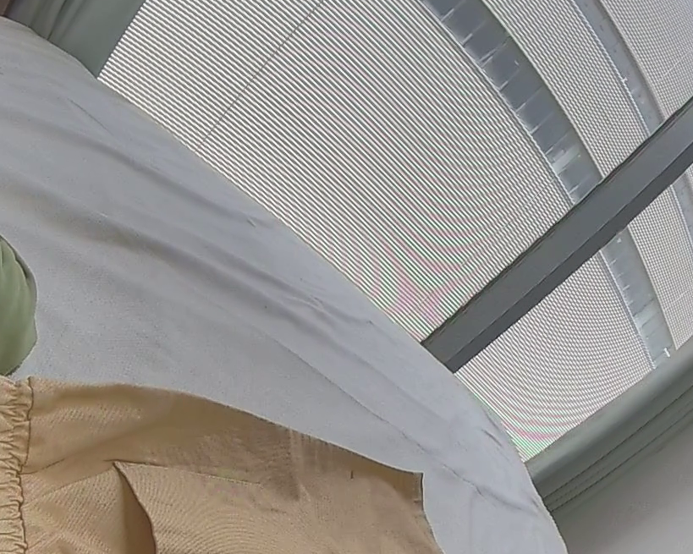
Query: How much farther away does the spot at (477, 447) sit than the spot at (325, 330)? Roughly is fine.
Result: 1 ft
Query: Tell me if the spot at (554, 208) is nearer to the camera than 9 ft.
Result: Yes
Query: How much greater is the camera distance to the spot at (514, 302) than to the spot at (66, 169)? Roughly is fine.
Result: 3 ft
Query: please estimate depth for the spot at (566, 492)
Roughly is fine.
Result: 6 ft
